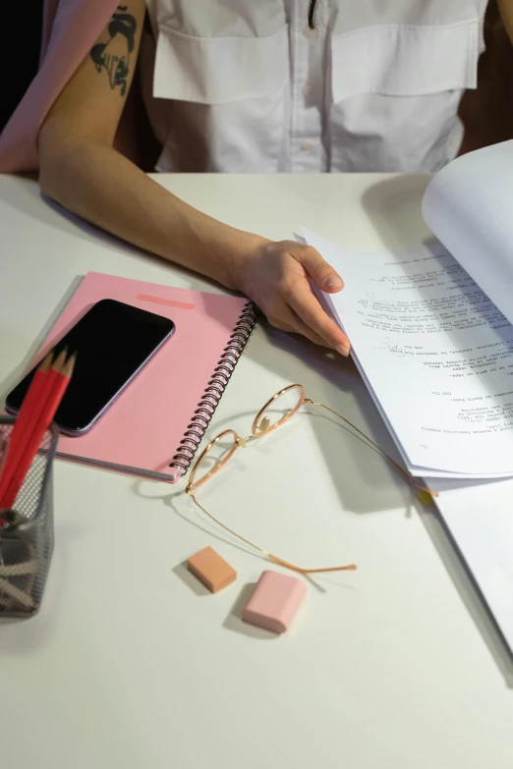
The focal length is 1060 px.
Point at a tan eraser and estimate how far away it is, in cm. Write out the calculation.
Position in the image: (211, 570)
Endpoints: (191, 556), (230, 583)
Size in pixels = sqrt((230 - 191)**2 + (583 - 556)**2) = 47 px
True size ~ 2.9 cm
Distance = focal length * true size / size in pixels = 1060 * 2.9 / 47 = 65.4 cm
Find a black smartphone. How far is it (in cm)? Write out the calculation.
Position in the image: (102, 360)
Endpoints: (16, 411), (147, 313)
Size in pixels = sqrt((147 - 16)**2 + (411 - 313)**2) = 164 px
True size ~ 11.8 cm
Distance = focal length * true size / size in pixels = 1060 * 11.8 / 164 = 76.3 cm
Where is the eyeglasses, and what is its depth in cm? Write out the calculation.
Position in the image: (258, 431)
Endpoints: (194, 465), (435, 492)
Size in pixels = sqrt((435 - 194)**2 + (492 - 465)**2) = 243 px
True size ~ 16.5 cm
Distance = focal length * true size / size in pixels = 1060 * 16.5 / 243 = 72.0 cm
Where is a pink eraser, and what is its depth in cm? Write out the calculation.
Position in the image: (274, 601)
Endpoints: (254, 624), (295, 577)
Size in pixels = sqrt((295 - 254)**2 + (624 - 577)**2) = 62 px
True size ~ 3.6 cm
Distance = focal length * true size / size in pixels = 1060 * 3.6 / 62 = 61.5 cm
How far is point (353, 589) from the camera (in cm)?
63.7
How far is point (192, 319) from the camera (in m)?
0.816
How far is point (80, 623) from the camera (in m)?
0.617
